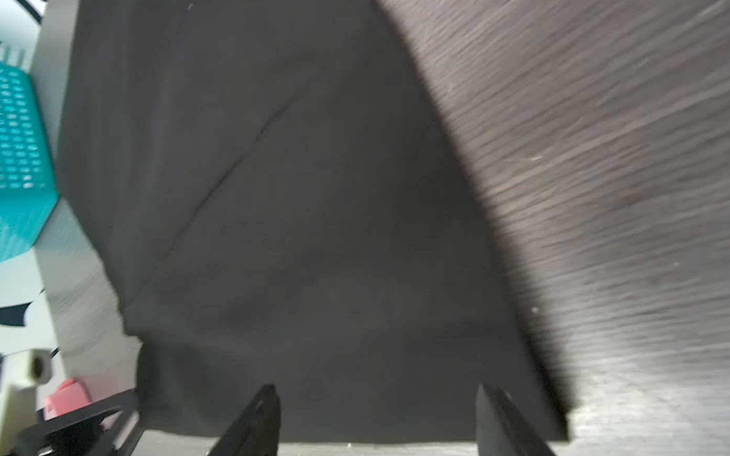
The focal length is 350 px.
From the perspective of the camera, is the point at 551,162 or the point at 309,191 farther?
the point at 309,191

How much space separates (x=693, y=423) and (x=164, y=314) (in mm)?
370

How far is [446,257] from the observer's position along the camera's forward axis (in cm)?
14.9

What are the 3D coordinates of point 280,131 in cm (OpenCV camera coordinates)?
(-4.9, -5.3, 20.2)

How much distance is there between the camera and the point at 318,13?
0.558 feet

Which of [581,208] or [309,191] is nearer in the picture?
[581,208]

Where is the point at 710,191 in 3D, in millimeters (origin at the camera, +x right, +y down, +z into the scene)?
(98, -10, 94)

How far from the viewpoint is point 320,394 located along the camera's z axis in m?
0.218

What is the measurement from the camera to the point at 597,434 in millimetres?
125

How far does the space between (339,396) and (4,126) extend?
0.581 meters

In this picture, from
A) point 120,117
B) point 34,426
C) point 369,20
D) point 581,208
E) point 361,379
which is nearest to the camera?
point 581,208

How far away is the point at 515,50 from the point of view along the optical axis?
0.119m

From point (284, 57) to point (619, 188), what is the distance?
0.169 m

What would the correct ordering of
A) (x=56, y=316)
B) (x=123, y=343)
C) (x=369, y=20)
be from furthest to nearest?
(x=56, y=316)
(x=123, y=343)
(x=369, y=20)

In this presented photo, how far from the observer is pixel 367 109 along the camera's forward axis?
0.162 metres

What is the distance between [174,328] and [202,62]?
0.719 ft

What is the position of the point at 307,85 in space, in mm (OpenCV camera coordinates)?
(-31, -71, 183)

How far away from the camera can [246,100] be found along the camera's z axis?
0.715 feet

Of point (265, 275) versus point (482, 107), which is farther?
point (265, 275)

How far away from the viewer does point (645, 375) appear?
0.369ft

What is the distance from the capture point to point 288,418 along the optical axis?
0.242 meters
